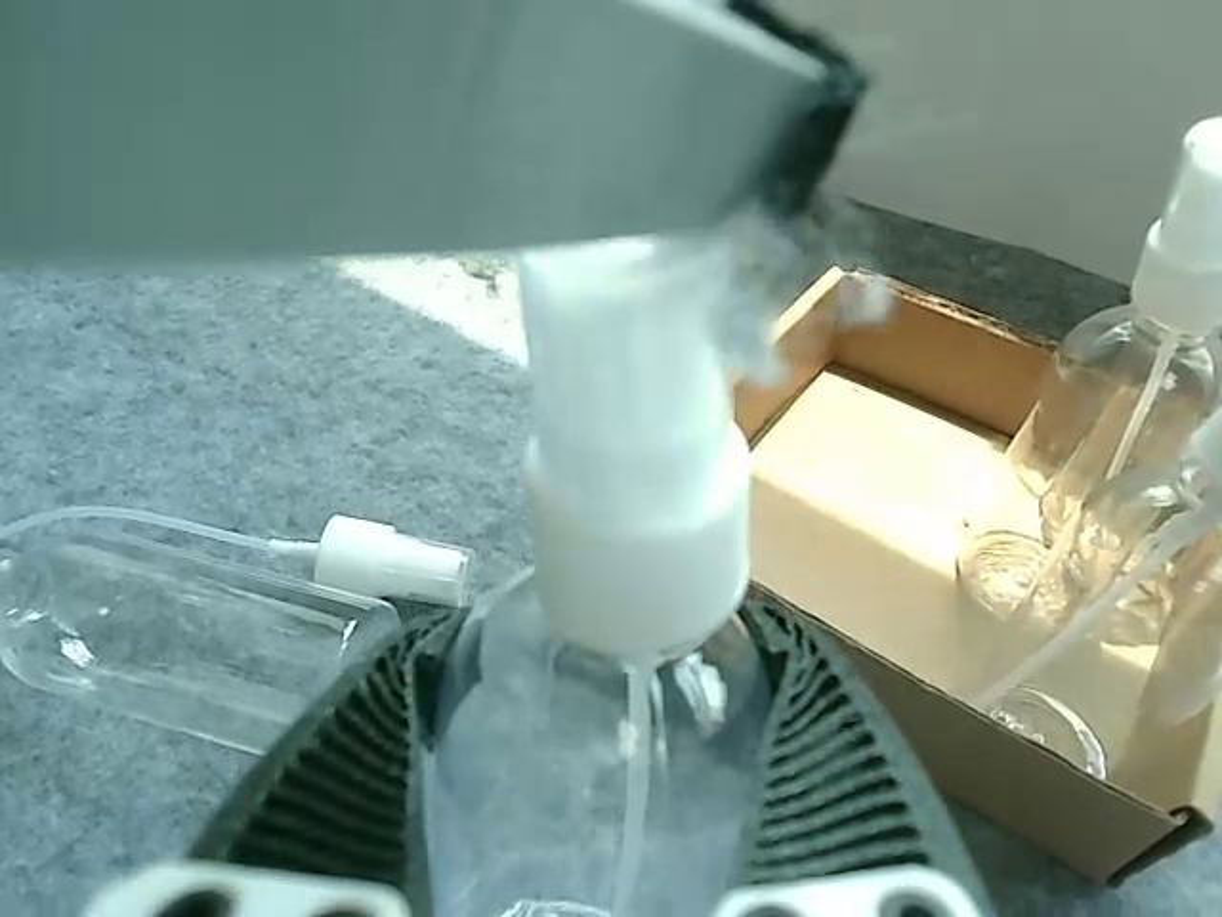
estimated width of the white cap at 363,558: 18 mm
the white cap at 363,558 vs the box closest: The white cap
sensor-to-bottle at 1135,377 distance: 209 mm
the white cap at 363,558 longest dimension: 42 mm
